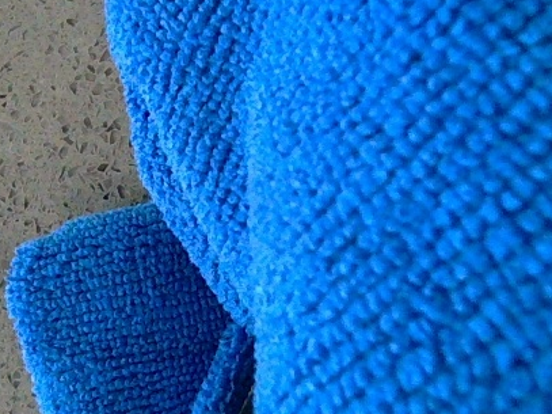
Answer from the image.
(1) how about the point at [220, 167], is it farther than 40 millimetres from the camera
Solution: Yes
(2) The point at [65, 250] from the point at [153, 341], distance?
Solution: Best guess: 2.5 centimetres.
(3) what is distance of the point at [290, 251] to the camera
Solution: Roughly 6.6 centimetres from the viewpoint.
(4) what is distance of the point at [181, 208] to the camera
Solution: 8.9 centimetres, roughly.
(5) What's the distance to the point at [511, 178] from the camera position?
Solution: Close to 5.5 centimetres.
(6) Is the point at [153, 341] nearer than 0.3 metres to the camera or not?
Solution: Yes
